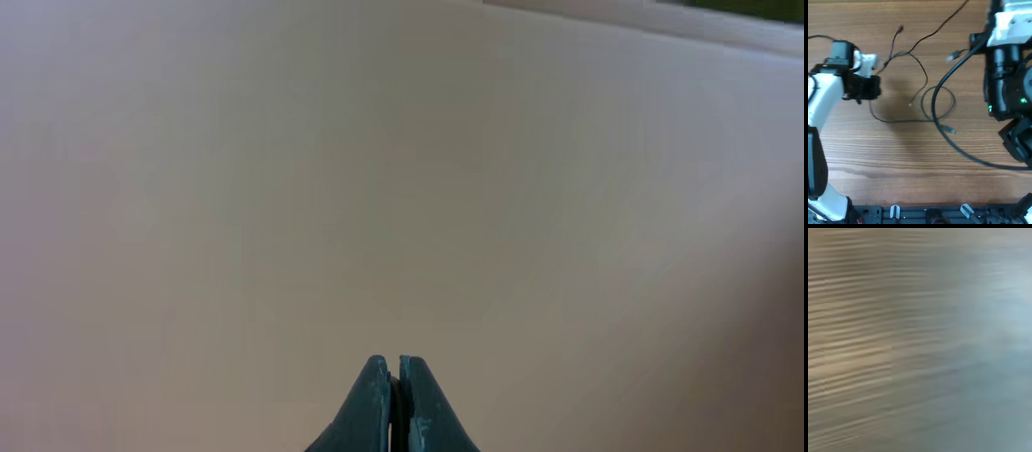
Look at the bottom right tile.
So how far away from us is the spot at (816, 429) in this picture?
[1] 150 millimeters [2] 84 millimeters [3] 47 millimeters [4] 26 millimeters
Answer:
[1] 150 millimeters
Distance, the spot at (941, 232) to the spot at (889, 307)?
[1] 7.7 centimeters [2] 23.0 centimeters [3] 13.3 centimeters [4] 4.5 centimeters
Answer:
[4] 4.5 centimeters
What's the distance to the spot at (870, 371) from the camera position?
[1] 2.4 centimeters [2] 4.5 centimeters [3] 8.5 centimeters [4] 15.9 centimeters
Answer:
[4] 15.9 centimeters
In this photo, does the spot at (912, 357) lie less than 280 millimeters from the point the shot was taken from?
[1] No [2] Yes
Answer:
[2] Yes
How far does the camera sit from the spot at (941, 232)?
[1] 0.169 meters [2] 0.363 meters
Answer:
[1] 0.169 meters
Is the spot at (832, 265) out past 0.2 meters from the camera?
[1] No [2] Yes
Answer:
[1] No
